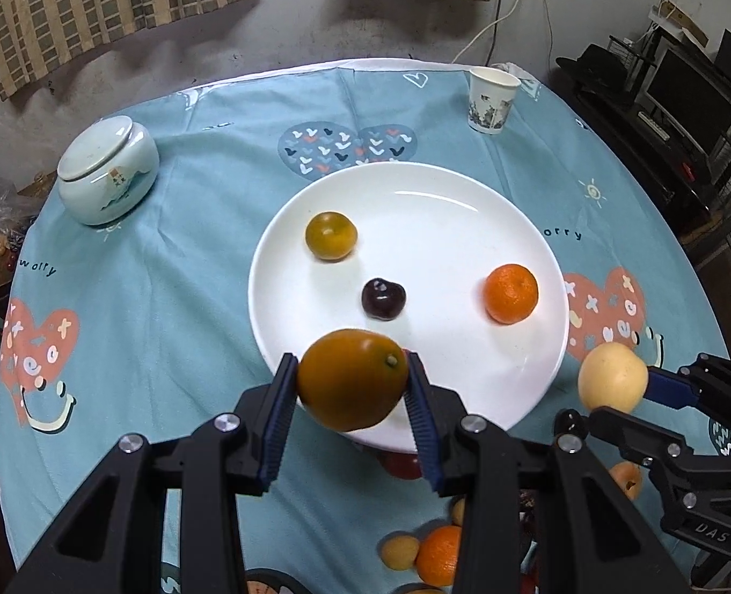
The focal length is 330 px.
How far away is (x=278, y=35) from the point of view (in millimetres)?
705

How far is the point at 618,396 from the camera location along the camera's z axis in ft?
0.368

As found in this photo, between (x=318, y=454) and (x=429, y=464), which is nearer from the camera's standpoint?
(x=429, y=464)

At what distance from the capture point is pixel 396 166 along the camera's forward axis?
11.73 inches

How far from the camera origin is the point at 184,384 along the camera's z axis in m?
0.220

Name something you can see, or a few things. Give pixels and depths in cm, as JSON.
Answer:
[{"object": "yellow-green citrus", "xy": [331, 235], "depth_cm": 24.8}, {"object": "tangerine", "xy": [511, 294], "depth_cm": 23.1}, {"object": "lidded ceramic jar", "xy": [107, 172], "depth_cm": 24.1}, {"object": "paper cup", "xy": [491, 100], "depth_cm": 34.6}, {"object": "white plate", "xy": [456, 193], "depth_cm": 30.0}, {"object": "pale yellow pear-like fruit", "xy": [612, 377], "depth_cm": 11.6}]

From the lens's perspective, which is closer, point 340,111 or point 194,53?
point 340,111

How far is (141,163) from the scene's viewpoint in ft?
0.897

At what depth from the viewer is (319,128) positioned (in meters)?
0.369

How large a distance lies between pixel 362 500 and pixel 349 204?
244mm

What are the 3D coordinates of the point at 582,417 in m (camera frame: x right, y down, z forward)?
(0.173, 0.098, 0.209)

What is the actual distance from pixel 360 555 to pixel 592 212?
1.391 feet

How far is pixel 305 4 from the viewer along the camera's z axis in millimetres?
634

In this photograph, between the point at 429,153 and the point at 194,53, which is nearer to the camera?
the point at 429,153

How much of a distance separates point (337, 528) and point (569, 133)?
0.579 m

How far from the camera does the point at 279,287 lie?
0.247 meters

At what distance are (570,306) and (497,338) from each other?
0.312ft

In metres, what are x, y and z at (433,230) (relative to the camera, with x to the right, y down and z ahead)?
(0.063, -0.061, 0.296)
